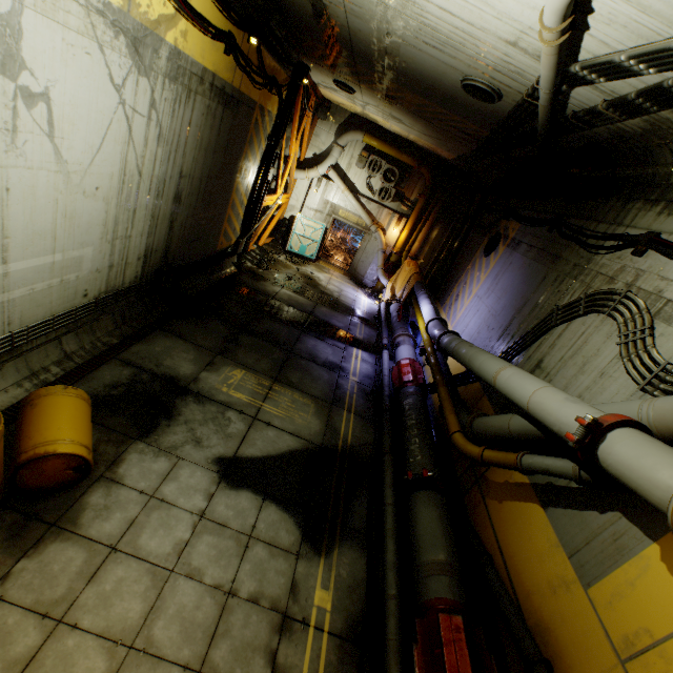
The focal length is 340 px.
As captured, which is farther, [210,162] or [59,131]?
[210,162]

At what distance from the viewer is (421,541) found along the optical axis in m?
5.28

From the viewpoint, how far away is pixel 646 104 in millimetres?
4254

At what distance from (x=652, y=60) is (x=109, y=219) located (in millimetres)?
7564

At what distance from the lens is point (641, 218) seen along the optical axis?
5.55m

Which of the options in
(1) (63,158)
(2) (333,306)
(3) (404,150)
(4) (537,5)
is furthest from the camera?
(3) (404,150)

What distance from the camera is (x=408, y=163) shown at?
16.0 meters

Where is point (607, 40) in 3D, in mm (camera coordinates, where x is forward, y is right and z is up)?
(3678, 2959, 3235)

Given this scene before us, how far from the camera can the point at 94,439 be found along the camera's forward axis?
5.09 metres

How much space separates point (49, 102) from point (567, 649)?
8.82 metres

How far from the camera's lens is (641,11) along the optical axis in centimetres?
311

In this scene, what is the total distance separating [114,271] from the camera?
656 centimetres

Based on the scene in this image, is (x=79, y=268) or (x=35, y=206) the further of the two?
(x=79, y=268)

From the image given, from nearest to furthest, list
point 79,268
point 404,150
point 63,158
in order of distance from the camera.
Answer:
point 63,158
point 79,268
point 404,150

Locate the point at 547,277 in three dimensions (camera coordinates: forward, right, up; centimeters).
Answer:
(735, 460, 130)

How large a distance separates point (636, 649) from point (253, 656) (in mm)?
3916

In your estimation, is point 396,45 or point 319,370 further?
point 319,370

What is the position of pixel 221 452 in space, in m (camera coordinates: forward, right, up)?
(5.82, -1.99, -2.01)

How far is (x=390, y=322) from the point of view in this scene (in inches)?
603

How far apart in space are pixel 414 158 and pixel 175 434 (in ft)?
51.2

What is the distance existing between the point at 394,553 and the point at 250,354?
544cm

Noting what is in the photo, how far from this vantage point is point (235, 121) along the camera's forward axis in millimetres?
8516

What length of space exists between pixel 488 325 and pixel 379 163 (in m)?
10.9
